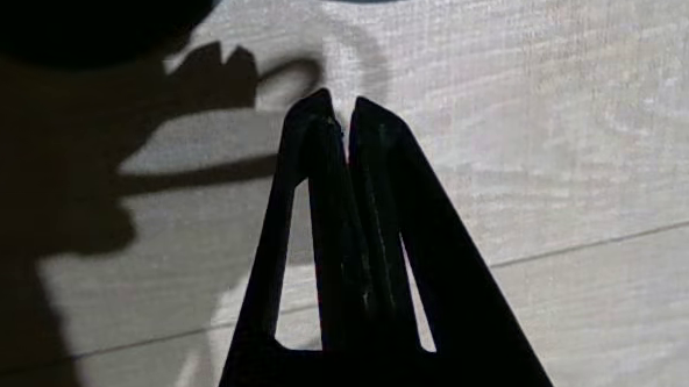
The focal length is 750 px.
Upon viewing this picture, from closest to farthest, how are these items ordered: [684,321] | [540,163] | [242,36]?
[242,36] < [540,163] < [684,321]

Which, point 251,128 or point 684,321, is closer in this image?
point 251,128

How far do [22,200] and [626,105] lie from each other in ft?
0.645

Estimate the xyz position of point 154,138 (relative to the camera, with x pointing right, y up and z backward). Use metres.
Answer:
(-0.056, 0.016, -0.215)

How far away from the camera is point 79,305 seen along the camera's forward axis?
0.763 ft

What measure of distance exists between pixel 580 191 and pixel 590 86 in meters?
0.039

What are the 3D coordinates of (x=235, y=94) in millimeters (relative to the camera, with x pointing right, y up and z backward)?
(-32, 29, -215)

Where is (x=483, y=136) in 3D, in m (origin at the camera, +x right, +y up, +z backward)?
(0.044, 0.019, -0.247)

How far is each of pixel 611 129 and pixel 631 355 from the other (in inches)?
4.16

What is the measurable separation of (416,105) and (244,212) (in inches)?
2.48

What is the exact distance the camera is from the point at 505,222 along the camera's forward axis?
0.266 m

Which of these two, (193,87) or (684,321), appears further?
(684,321)

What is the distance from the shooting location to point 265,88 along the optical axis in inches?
8.56

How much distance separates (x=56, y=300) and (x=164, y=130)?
0.066 m

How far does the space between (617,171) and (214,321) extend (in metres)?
0.149

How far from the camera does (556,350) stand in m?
0.303

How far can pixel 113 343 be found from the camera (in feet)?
0.796

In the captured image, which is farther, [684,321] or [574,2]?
[684,321]

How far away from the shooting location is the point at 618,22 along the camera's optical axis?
0.794ft

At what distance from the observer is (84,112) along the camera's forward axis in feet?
0.674

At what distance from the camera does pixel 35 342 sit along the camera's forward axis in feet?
0.769

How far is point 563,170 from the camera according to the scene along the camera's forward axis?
0.862 ft

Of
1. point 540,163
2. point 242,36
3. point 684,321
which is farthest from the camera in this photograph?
point 684,321
